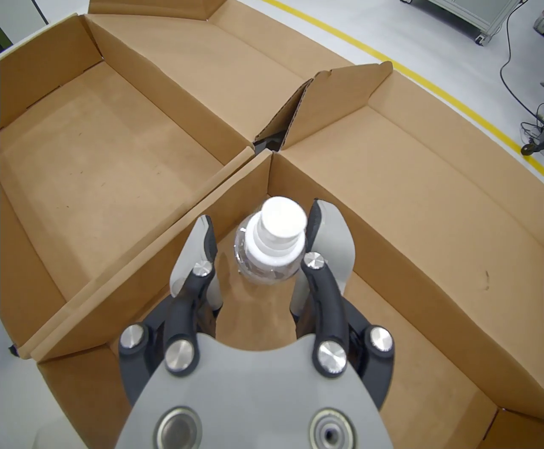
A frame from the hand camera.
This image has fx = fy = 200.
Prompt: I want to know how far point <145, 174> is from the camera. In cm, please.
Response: 22.8cm

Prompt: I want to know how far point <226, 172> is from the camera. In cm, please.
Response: 15.7cm

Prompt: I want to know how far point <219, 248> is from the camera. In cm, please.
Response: 20.3cm

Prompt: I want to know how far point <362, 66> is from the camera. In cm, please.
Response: 19.4cm

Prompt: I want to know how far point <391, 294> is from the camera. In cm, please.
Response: 18.1cm

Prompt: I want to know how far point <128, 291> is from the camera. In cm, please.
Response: 14.6cm

